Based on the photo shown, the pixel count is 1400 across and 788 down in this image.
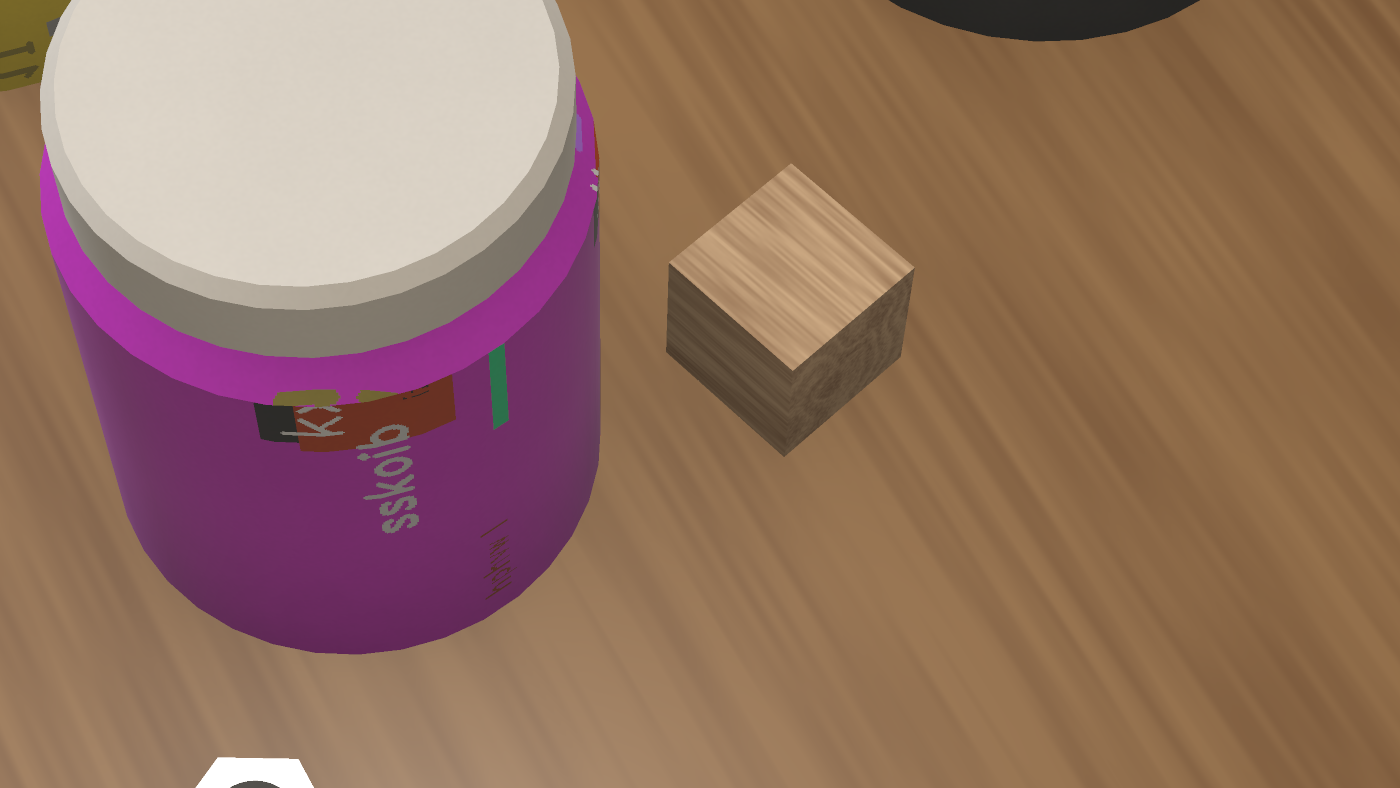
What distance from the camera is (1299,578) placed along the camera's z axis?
457 mm

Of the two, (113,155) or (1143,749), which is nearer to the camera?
(113,155)

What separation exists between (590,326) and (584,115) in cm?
3.1

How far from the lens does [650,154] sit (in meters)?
0.492

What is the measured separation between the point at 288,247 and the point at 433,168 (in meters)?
0.020

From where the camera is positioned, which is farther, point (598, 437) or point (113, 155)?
point (598, 437)

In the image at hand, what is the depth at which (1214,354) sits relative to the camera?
0.476 m

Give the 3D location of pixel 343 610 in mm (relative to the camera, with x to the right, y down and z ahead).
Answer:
(-49, 30, 428)

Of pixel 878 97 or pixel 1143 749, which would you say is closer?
pixel 1143 749

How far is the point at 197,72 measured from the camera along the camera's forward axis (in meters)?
0.380

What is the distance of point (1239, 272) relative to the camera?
484mm

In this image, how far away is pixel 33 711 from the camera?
441 millimetres

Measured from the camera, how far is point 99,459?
462 millimetres

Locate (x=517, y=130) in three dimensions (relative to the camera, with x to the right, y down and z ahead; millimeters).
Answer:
(-22, -32, 376)

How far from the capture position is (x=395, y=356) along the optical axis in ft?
1.244

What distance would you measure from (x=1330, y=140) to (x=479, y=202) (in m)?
0.180

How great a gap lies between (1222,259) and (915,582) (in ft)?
0.250

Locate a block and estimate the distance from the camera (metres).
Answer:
[787, 308], 0.448 metres
